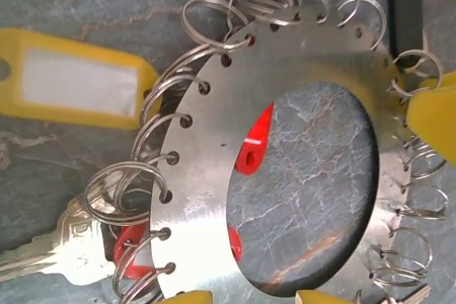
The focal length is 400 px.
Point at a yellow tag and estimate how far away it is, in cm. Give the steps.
Location: (26, 74)
Endpoints: (50, 120), (67, 39)
Apparent size = sqrt((67 - 50)^2 + (120 - 39)^2) = 83 px
Real size: about 2.2 cm
Depth = focal length * real size / apparent size = 400 * 2.2 / 83 = 10.6 cm
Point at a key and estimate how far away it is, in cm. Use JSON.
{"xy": [72, 251], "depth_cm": 11.4}
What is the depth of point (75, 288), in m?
0.117
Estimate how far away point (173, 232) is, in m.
0.120
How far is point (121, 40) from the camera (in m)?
0.116
